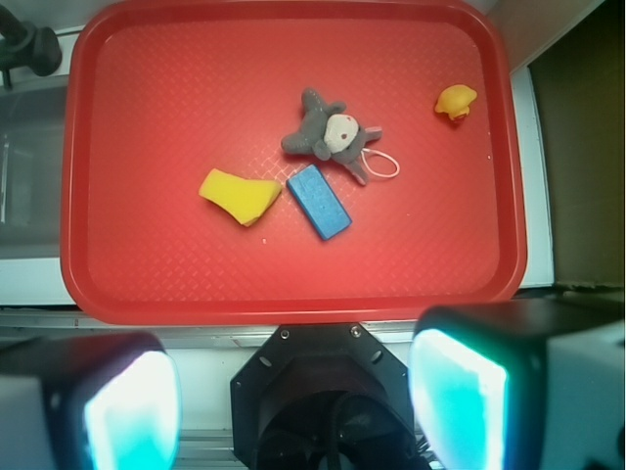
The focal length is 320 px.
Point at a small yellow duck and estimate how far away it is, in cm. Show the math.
Pixel: (455, 101)
Opposite edges: (447, 115), (464, 84)
Size in the image = √((464 - 447)² + (115 - 84)²) = 35 px
True size ≈ 2.9 cm
Distance = focal length · true size / size in the image = 320 · 2.9 / 35 = 26.5 cm
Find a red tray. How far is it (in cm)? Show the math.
Pixel: (176, 274)
Opposite edges: (64, 162), (518, 162)
Size in the image = 518 - 64 = 454 px
True size ≈ 40.7 cm
Distance = focal length · true size / size in the image = 320 · 40.7 / 454 = 28.7 cm
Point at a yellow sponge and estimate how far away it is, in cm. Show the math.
Pixel: (241, 195)
Opposite edges: (212, 169), (267, 208)
Size in the image = √((267 - 212)² + (208 - 169)²) = 67 px
True size ≈ 5.4 cm
Distance = focal length · true size / size in the image = 320 · 5.4 / 67 = 25.8 cm
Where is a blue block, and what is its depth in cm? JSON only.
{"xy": [318, 202], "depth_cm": 27.1}
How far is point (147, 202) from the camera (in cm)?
28.2
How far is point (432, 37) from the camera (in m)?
0.30
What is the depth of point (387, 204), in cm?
28.7
